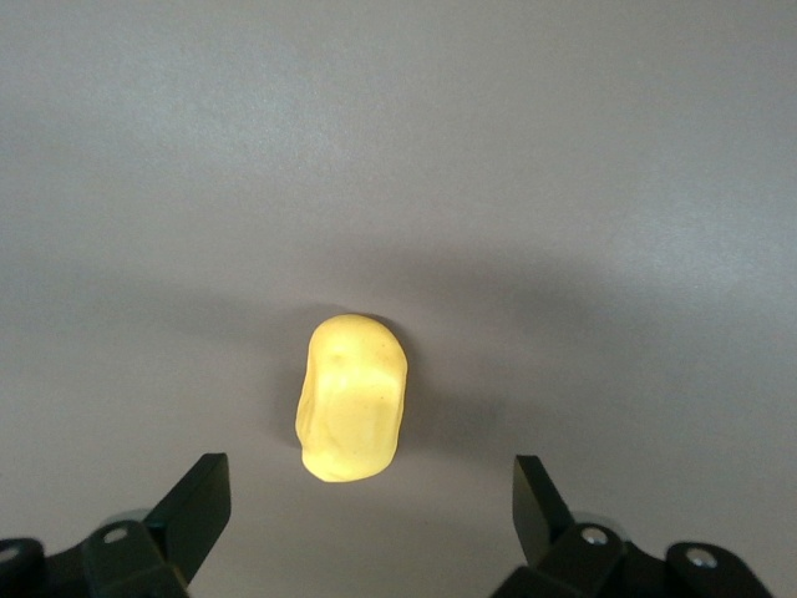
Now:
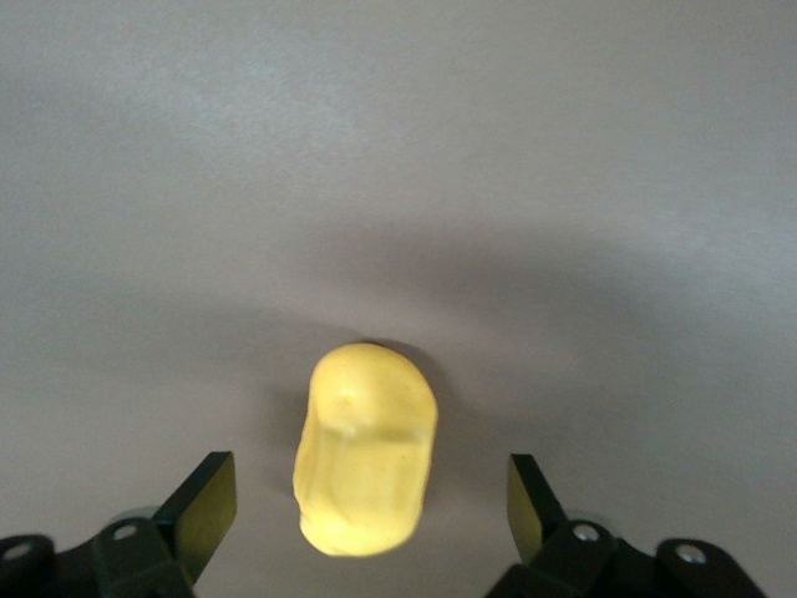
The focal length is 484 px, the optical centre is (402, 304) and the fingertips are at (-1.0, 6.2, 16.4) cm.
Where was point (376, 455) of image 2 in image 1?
[361, 397]
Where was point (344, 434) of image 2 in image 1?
[336, 382]
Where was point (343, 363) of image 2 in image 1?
[334, 327]
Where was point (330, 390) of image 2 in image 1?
[325, 348]
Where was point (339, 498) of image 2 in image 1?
[332, 431]
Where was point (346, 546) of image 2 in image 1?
[340, 471]
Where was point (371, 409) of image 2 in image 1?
[357, 362]
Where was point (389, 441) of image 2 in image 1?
[370, 386]
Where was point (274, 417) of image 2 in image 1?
[275, 379]
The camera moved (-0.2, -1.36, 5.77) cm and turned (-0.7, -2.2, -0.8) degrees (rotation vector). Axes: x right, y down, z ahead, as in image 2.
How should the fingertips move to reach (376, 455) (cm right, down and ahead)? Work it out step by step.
In image 1: (361, 397)
Lens distortion: small
With the camera's turn undone = (361, 397) rotated by (0.7, 2.2, 0.8) degrees = (378, 390)
Disparity in y = 390 - 455 = -65 px
Pixels from centre = 390 - 304 = 86 px
Depth = (focal length · move down - pixels from centre · move ahead) / disparity = (484 · (-1.36) - 86 · 5.77) / (-65) = (-658.24 - 496.22) / (-65) = -1154.46 / (-65) = 17.8 cm
Right of the camera = (x - centre x) · depth / focal length = (376 - 402) · 17.8 / 484 = -1.0 cm
Down from the camera = (y - centre y) · depth / focal length = (455 - 304) · 17.8 / 484 = 5.6 cm
From the fingertips = (right, down, depth) - fingertips = (-1.0, 5.6, 17.8) - (-1.0, 6.2, 16.4) = (0.0, -0.6, 1.4) cm
Would the fingertips close on that exact spot? maybe
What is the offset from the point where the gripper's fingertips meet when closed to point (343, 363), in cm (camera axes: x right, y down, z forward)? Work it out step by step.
In image 1: (334, 327)
Lens distortion: small
With the camera's turn undone = (334, 327) rotated by (0.7, 2.2, 0.8) degrees = (353, 320)
Disparity in y = 320 - 363 = -43 px
Pixels from centre = 320 - 304 = 16 px
Depth = (focal length · move down - pixels from centre · move ahead) / disparity = (484 · (-1.36) - 16 · 5.77) / (-43) = (-658.24 - 92.32) / (-43) = -750.56 / (-43) = 17.5 cm
Right of the camera = (x - centre x) · depth / focal length = (343 - 402) · 17.5 / 484 = -2.1 cm
Down from the camera = (y - centre y) · depth / focal length = (363 - 304) · 17.5 / 484 = 2.1 cm
From the fingertips = (right, down, depth) - fingertips = (-2.1, 2.1, 17.5) - (-1.0, 6.2, 16.4) = (-1.1, -4.1, 1.1) cm
Would the fingertips close on that exact spot? no
